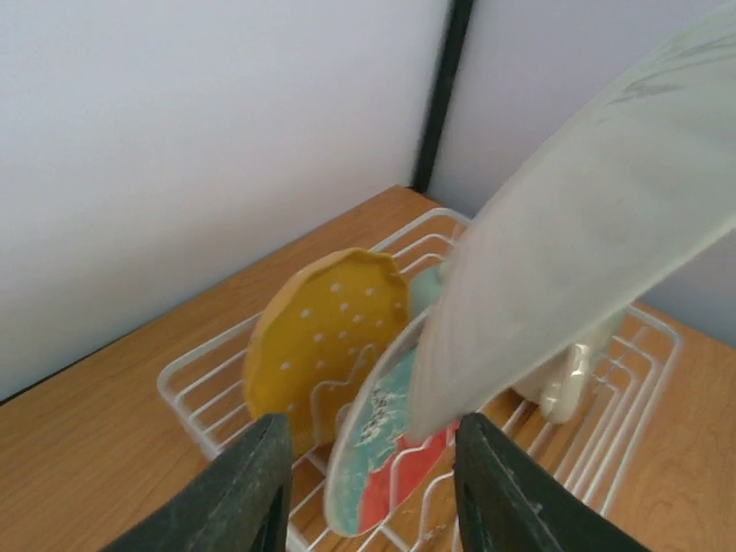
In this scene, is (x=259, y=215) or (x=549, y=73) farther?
(x=549, y=73)

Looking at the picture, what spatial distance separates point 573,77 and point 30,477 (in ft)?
2.641

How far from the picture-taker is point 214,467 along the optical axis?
6.8cm

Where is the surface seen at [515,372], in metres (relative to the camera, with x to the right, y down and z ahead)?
(0.037, 0.023, 0.109)

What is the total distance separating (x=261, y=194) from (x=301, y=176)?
72 mm

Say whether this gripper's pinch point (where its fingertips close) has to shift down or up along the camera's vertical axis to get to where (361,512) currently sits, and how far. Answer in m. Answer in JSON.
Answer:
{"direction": "down", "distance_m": 0.135}

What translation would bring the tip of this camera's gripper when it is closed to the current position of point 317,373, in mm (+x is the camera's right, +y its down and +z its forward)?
(-42, 49, 302)

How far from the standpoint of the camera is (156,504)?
1.254 feet

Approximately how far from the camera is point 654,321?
63.3 centimetres

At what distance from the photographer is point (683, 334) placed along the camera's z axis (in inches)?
24.72

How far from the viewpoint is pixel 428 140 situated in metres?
0.841

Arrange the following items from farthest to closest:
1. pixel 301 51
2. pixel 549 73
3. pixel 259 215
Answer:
pixel 549 73
pixel 259 215
pixel 301 51

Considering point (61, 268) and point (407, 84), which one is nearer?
point (61, 268)

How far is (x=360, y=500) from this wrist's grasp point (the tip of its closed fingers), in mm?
252

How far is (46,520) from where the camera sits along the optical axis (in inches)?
14.28

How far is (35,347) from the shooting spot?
1.478 ft

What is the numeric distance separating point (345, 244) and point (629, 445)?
1.456 ft

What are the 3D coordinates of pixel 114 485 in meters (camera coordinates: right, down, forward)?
(-0.218, 0.182, 0.389)

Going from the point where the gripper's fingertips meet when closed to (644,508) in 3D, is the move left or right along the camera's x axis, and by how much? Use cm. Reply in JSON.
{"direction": "right", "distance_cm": 26.9}

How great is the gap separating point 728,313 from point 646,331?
14.1 cm

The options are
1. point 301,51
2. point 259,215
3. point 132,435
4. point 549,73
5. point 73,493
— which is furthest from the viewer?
point 549,73

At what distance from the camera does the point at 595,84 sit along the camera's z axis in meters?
0.642

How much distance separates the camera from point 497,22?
2.268ft

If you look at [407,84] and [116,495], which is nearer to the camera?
[116,495]

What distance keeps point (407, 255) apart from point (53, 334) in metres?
0.457

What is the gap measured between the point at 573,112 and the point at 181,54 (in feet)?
1.819

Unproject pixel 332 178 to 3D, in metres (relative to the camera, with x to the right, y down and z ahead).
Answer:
(-0.048, -0.151, 0.690)
